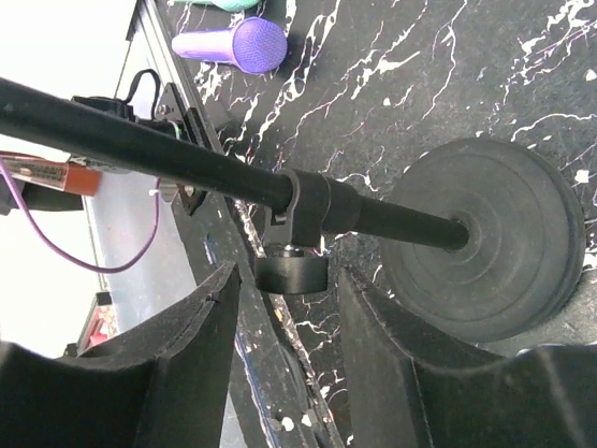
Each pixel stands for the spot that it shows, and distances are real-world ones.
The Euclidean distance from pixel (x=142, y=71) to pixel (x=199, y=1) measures 13 cm.
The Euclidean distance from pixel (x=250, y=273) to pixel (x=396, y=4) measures 29 cm.
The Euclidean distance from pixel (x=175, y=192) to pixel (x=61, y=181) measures 45 cm.
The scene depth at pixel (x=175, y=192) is 60 cm.
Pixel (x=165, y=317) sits 10 cm from the camera.
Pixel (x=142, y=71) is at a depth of 55 cm.
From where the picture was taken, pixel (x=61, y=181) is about 89 cm away.
